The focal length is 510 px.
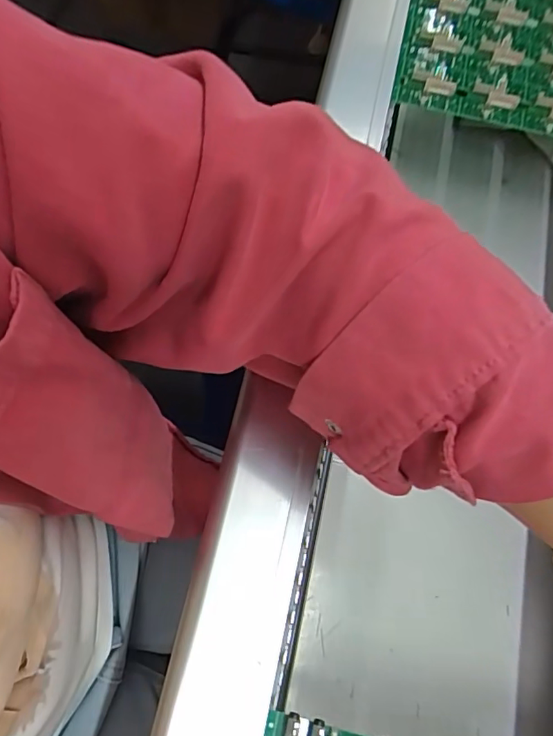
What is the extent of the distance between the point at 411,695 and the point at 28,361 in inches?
12.50

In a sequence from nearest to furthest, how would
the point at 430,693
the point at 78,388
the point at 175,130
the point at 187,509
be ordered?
the point at 175,130 → the point at 78,388 → the point at 430,693 → the point at 187,509

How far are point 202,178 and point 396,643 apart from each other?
316 mm

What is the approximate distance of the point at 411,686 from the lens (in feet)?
1.064

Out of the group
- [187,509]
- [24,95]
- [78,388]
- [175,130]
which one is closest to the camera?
[24,95]

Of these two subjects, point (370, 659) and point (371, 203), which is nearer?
point (371, 203)

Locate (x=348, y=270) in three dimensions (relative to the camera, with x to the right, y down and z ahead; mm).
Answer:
(23, -32, 183)

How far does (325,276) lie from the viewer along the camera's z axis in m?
0.185

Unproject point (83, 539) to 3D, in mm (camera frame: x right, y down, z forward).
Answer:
(-128, 115, 316)

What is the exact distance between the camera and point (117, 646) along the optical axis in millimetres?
340

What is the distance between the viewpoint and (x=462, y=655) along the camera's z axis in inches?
13.07

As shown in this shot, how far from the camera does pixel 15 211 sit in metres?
0.142

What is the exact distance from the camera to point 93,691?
0.328 metres

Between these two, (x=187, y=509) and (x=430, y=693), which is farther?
(x=187, y=509)

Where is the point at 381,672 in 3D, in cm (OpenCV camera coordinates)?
(6.9, 20.4, 32.8)

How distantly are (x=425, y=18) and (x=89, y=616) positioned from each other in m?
0.497

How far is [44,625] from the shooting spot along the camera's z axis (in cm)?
24.5

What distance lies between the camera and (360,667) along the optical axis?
1.078ft

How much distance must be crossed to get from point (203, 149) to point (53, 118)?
0.046m

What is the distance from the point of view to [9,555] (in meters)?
0.194

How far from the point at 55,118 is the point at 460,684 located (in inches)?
14.72

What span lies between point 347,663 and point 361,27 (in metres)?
1.024

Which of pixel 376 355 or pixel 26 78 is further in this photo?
pixel 376 355
